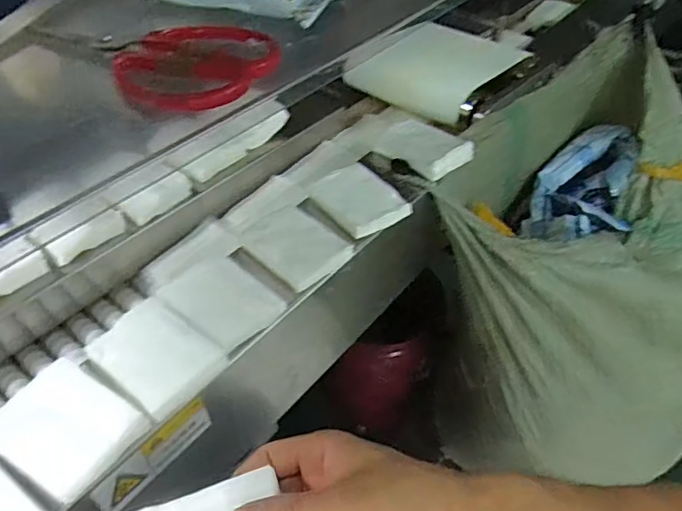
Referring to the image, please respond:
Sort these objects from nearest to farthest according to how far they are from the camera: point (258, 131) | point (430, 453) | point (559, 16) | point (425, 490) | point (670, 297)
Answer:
point (425, 490)
point (258, 131)
point (670, 297)
point (559, 16)
point (430, 453)

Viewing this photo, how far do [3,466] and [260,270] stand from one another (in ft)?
0.83

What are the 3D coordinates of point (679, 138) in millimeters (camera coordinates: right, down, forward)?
(572, -199, 936)

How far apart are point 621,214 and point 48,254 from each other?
0.86 meters

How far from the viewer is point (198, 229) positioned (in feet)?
2.10

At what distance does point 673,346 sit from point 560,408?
185 mm

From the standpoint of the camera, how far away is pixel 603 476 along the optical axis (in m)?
0.93

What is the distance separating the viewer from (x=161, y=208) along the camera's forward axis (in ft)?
1.96

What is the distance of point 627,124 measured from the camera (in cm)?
97.5

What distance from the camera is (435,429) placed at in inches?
46.72

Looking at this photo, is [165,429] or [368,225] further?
[368,225]

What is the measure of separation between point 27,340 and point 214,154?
11.05 inches

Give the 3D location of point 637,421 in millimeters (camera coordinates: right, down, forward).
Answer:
(474, 265, 882)

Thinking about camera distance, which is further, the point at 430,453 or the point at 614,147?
the point at 430,453

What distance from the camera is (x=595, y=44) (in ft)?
2.94

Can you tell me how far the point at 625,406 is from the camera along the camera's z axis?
2.841 feet

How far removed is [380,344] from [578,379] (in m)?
0.46

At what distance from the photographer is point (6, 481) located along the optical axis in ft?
1.25

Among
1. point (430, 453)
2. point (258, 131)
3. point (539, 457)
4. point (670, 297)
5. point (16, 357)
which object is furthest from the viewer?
point (430, 453)

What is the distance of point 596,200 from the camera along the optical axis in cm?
99.3

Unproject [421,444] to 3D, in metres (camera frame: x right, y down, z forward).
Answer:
(0.177, 0.416, 1.215)

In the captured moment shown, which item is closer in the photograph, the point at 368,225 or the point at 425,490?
the point at 425,490

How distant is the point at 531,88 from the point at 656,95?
30.3 centimetres
